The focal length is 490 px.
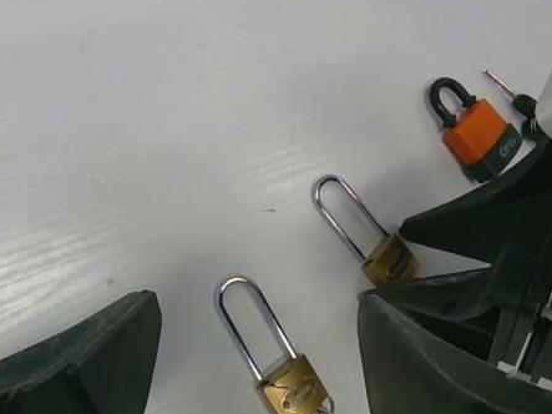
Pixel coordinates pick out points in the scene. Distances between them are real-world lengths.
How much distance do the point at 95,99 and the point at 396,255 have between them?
18.3 cm

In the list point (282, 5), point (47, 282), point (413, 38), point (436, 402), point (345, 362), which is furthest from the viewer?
point (413, 38)

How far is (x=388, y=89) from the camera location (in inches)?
12.76

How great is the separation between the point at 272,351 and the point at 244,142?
11.2 centimetres

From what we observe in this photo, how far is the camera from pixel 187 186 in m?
0.249

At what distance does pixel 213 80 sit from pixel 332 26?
0.307 ft

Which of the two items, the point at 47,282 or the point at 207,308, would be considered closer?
the point at 47,282

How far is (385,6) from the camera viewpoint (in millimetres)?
339

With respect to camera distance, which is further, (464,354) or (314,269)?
(314,269)

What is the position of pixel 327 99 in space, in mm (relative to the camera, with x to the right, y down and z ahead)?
(31, -64, 300)

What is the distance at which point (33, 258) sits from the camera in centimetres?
21.1

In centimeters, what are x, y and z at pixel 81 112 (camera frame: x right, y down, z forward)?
(-9.2, -4.4, 23.4)

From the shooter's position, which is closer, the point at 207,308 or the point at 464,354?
the point at 464,354

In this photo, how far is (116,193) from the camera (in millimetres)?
233

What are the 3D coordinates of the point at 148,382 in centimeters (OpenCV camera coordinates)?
(-3.7, 5.0, 13.6)

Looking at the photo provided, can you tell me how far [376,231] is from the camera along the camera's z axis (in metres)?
0.295

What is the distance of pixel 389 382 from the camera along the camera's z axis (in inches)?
4.14

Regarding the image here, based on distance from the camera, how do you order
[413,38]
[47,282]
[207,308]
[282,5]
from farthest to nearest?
[413,38], [282,5], [207,308], [47,282]

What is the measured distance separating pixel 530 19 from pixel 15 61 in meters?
0.386

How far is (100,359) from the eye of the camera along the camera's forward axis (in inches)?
3.85

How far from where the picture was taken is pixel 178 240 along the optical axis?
24.1 centimetres

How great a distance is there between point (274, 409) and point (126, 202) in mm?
124

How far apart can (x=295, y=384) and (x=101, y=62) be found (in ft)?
0.612
